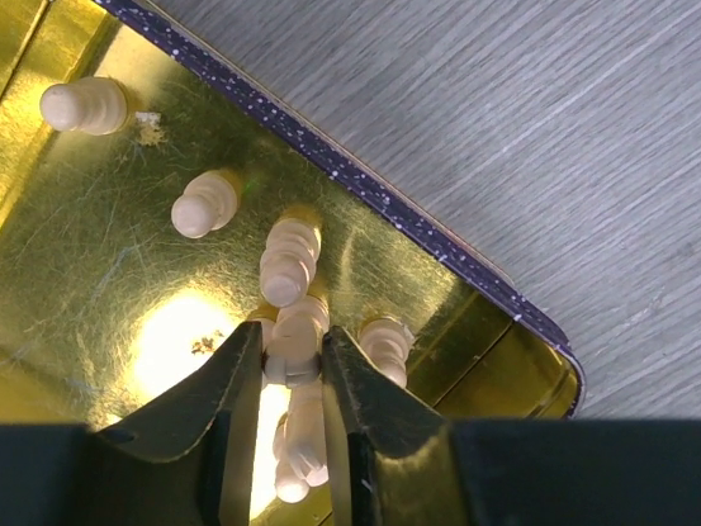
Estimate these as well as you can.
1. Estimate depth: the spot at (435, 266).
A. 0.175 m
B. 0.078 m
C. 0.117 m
A
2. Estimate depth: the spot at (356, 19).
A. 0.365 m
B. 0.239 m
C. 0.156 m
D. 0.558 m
C
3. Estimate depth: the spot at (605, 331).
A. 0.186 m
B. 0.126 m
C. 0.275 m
A
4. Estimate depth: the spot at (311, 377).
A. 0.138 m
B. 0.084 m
A
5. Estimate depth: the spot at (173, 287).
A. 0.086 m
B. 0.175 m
B
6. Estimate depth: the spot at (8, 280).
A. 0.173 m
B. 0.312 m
A
